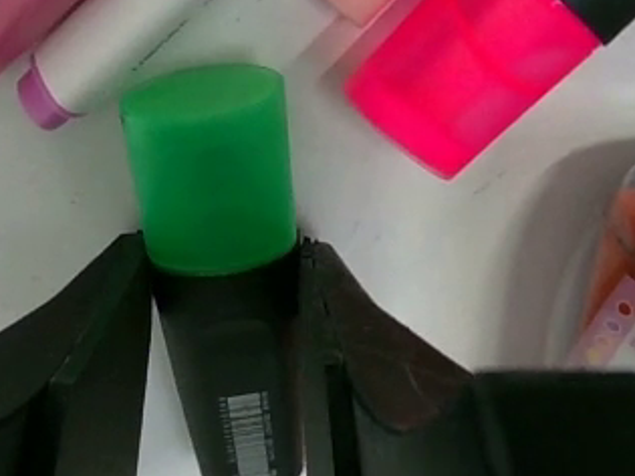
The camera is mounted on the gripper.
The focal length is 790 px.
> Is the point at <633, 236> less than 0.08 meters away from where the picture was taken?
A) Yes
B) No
B)
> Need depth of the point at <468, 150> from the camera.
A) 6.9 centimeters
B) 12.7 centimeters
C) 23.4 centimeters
B)
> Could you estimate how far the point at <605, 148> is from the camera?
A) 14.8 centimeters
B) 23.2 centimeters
A)
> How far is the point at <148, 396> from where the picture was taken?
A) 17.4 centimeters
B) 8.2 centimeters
A)
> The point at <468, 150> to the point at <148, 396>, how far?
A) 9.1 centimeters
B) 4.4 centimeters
A)
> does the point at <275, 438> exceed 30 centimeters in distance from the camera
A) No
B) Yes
A)
